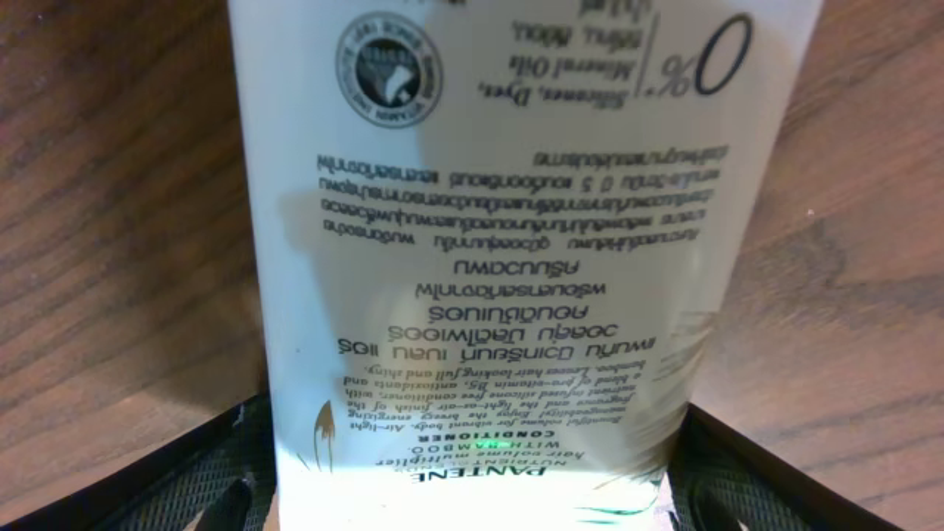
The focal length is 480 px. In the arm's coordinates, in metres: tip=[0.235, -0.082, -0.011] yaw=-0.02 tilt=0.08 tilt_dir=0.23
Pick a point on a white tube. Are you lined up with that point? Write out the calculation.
White tube: at (509, 146)
Going straight down, the gripper lands at: (466, 439)
Error right in the image ≈ 0.002 m
Error up in the image ≈ 0.061 m
Image right, in the arm's axes = (cos(yaw), sin(yaw)) = (cos(-0.02), sin(-0.02)) = (1.000, -0.020)
Image up, in the arm's axes = (-sin(yaw), cos(yaw)) = (0.020, 1.000)
Move = error right × image right + error up × image up = 0.002 × (1.000, -0.020) + 0.061 × (0.020, 1.000) = (0.003, 0.061) m
Goal = tip + move = (0.235, -0.082) + (0.003, 0.061) = (0.238, -0.021) m
Distance to move = √(0.003² + 0.061²) = 0.061 m
Lined up (within 0.02 m)? 0.061 ≥ 0.02, so no
